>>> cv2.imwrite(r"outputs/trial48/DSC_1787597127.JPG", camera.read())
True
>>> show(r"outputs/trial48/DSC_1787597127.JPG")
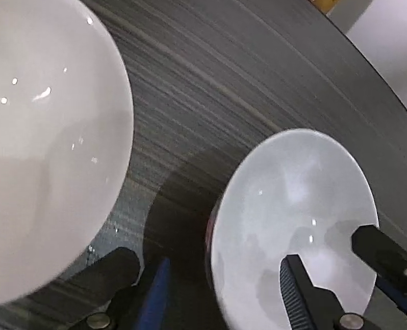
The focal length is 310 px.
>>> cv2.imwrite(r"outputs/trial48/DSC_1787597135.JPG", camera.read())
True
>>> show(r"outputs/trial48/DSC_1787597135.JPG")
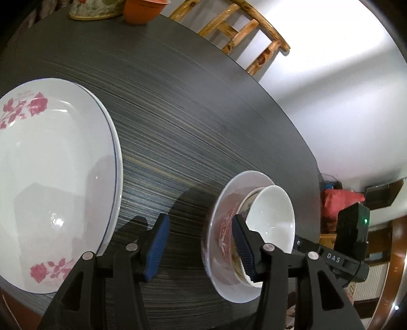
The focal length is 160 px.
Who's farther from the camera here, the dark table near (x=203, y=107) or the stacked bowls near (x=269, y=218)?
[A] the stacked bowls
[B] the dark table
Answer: B
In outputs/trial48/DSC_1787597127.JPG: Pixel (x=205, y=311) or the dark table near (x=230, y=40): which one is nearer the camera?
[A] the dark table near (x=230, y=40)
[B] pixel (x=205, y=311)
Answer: B
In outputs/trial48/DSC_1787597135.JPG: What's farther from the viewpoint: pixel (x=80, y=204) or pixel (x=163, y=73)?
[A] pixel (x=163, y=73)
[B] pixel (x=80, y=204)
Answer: A
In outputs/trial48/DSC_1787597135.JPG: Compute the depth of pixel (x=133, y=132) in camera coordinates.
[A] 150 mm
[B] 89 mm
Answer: A
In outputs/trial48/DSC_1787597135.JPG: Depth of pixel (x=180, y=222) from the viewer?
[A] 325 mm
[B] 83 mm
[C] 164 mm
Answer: C
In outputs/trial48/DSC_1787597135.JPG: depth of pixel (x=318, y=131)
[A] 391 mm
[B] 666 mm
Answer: B
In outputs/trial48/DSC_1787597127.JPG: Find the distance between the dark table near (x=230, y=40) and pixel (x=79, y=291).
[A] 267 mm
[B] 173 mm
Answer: B
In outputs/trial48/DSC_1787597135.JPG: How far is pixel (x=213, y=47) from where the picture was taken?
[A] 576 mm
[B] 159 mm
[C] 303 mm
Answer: C
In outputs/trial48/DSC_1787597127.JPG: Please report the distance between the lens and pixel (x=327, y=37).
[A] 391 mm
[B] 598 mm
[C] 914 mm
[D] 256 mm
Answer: D
